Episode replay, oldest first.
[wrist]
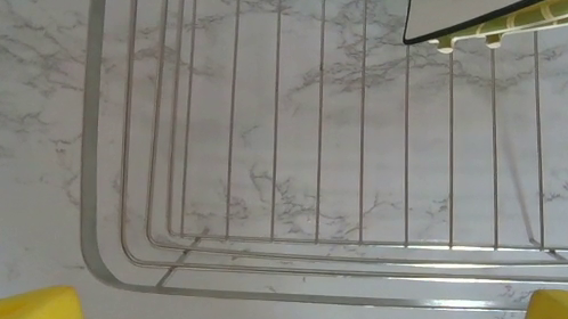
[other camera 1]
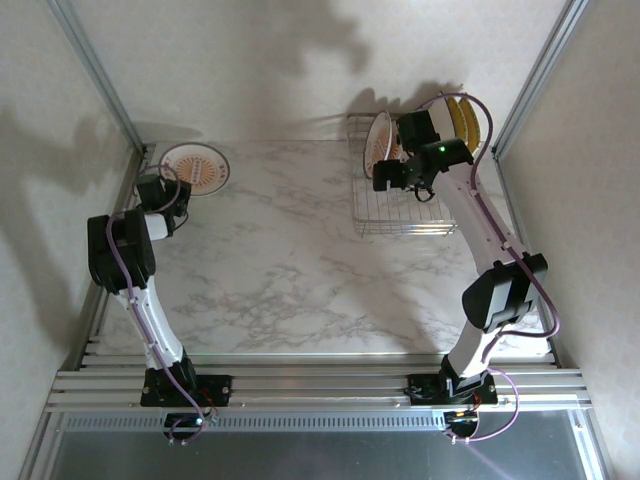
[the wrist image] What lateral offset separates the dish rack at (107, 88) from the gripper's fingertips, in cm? 14.9 cm to the left.
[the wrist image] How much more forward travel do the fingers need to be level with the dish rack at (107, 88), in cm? About 25.1 cm.
